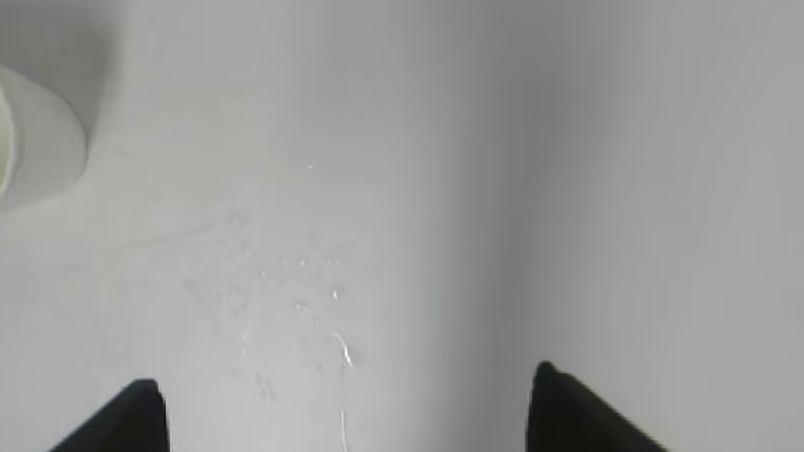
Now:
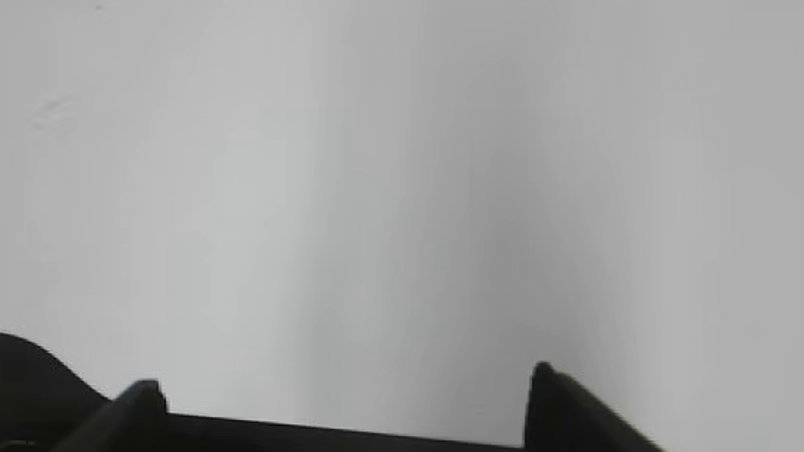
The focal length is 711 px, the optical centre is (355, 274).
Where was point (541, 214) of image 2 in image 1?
out of view
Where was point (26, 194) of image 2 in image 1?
out of view
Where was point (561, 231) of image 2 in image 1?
out of view
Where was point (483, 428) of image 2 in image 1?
out of view
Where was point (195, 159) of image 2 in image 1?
out of view
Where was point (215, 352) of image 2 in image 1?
out of view
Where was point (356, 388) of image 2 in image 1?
out of view
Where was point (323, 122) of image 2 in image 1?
out of view
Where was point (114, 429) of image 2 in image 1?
on the gripper
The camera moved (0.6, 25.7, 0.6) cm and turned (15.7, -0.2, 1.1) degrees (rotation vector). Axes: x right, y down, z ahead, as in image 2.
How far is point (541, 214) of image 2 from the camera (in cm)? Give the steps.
Match in image 1: out of view, so can't triangulate
Estimated depth ≈ 28.4 cm
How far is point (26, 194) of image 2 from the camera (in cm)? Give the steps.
Match in image 1: out of view, so can't triangulate
Estimated depth ≈ 28.7 cm
